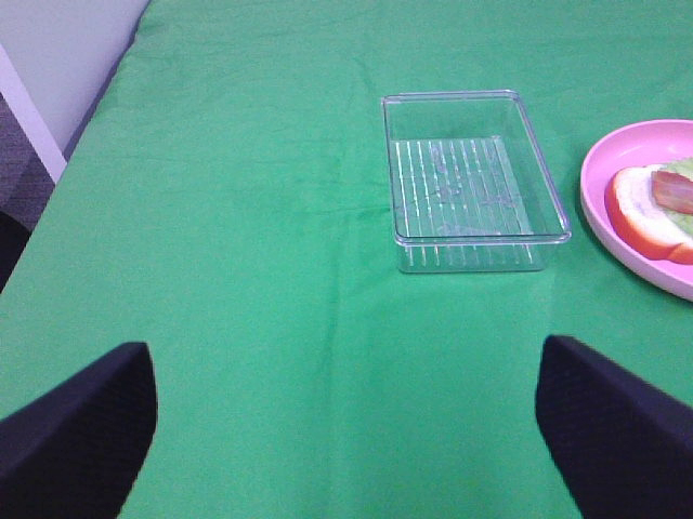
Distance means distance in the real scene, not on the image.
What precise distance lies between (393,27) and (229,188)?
0.346m

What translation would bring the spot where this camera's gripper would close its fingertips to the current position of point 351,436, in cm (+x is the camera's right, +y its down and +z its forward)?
(0.5, 10.2, 23.6)

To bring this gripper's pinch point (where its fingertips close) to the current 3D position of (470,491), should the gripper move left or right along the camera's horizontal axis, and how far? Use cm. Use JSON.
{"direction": "right", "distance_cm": 7.8}

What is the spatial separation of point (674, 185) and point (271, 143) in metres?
0.373

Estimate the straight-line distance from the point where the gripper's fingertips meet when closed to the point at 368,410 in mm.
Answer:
263

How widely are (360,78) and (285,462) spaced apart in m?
0.441

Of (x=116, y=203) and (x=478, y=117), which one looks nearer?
(x=116, y=203)

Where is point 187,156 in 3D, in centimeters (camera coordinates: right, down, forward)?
(-15.9, -8.1, 54.4)

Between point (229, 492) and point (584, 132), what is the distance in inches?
18.53

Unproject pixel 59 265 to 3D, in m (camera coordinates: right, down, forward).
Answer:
(-0.241, 0.025, 0.456)

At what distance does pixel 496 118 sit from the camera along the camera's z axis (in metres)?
0.540

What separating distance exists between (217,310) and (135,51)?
1.377 feet

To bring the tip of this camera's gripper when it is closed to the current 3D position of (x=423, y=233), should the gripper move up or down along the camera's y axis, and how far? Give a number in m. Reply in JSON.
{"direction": "up", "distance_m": 0.034}

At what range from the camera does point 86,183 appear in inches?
20.51

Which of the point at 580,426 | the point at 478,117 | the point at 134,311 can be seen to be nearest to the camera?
the point at 580,426

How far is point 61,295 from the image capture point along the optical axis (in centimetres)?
43.5

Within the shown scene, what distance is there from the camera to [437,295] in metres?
0.428

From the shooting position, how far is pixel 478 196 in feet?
1.636

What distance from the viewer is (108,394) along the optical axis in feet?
0.323

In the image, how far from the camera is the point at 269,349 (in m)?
0.399

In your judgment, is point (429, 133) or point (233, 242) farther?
point (429, 133)

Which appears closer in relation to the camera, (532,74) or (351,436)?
(351,436)

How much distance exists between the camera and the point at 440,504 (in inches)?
12.97

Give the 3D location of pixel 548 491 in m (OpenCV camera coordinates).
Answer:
(0.126, 0.158, 0.333)

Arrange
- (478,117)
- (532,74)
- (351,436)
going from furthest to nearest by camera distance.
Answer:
(532,74)
(478,117)
(351,436)

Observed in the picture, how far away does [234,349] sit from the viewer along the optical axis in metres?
0.400

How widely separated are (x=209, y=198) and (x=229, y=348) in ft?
0.537
